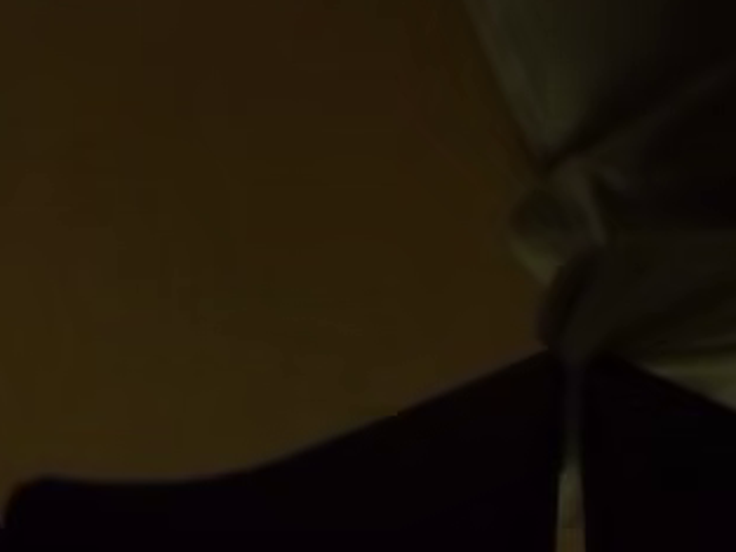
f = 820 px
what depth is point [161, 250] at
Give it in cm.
approx. 24.9 centimetres
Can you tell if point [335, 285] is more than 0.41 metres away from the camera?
no
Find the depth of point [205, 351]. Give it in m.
approx. 0.246 metres
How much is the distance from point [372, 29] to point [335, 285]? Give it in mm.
approx. 70 millimetres
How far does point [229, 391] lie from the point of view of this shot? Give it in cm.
approx. 24.4 centimetres
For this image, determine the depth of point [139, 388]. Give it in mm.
approx. 259 millimetres
